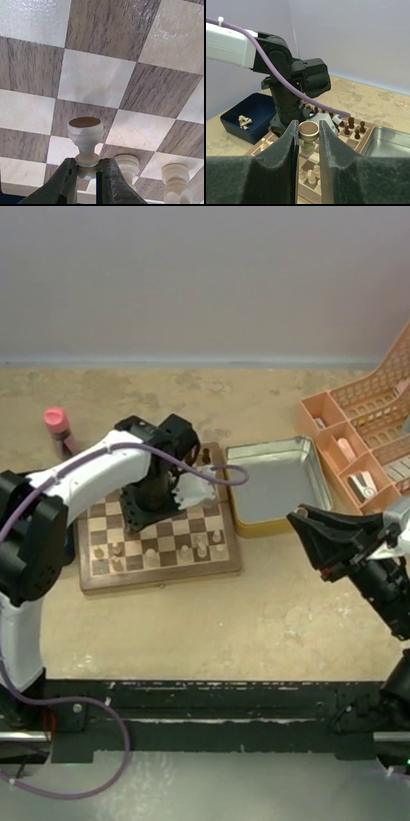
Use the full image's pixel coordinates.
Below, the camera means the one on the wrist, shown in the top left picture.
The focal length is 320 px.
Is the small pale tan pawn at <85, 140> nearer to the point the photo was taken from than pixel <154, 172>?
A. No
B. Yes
B.
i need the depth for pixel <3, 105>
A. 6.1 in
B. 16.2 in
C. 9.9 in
A.
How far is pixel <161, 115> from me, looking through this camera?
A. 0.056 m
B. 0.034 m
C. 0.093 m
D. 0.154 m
D.
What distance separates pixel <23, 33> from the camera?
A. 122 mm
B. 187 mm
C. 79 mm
A.
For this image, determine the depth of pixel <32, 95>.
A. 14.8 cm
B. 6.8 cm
A.
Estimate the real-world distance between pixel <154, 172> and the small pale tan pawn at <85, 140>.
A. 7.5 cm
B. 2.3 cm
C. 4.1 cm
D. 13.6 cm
A.
